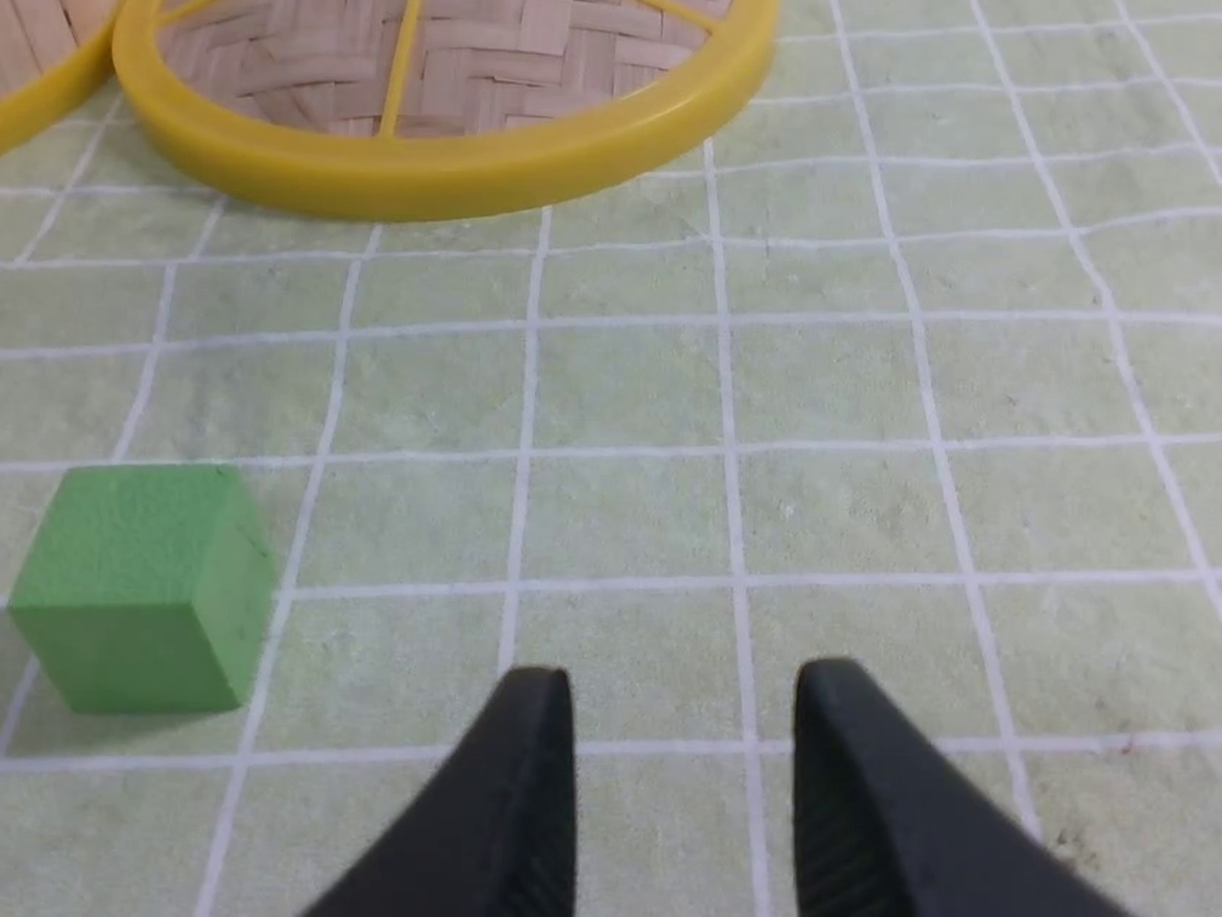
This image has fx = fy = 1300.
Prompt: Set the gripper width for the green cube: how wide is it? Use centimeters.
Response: 5.1 centimetres

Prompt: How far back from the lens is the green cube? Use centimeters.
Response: 23.8 centimetres

